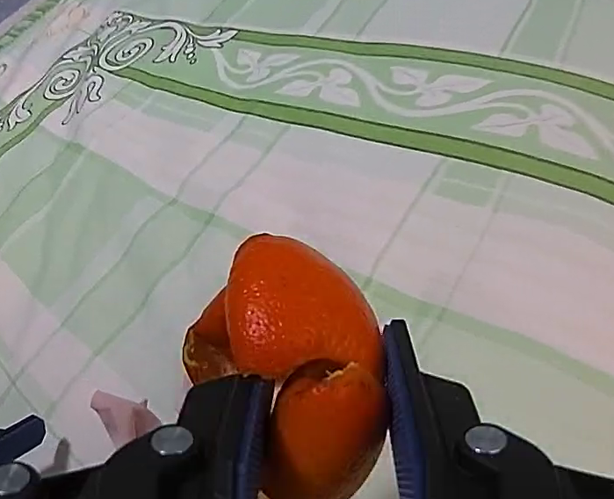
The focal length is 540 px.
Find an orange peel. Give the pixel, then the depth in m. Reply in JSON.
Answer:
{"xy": [304, 332], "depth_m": 0.105}

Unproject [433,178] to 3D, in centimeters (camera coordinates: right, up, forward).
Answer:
(7.4, 4.1, 30.7)

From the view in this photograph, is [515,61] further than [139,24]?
No

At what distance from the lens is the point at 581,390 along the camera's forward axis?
0.683ft

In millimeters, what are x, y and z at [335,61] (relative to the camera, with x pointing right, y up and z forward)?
(22, 150, 414)

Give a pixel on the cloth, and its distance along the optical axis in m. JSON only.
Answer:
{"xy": [119, 411], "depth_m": 0.240}

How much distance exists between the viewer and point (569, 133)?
0.290 m

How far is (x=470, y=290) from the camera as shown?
0.837 feet

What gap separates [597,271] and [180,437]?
0.226m

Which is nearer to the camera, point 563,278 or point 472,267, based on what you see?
point 563,278

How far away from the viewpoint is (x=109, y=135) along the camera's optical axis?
45.6cm

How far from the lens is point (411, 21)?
0.414m

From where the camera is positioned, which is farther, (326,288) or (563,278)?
(563,278)

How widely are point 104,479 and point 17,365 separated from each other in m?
0.307

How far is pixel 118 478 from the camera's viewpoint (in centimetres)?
7.2

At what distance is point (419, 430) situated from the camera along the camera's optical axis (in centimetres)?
8.4

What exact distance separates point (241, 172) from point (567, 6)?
0.962 feet

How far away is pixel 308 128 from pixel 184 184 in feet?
0.325

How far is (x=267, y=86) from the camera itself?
16.88 inches
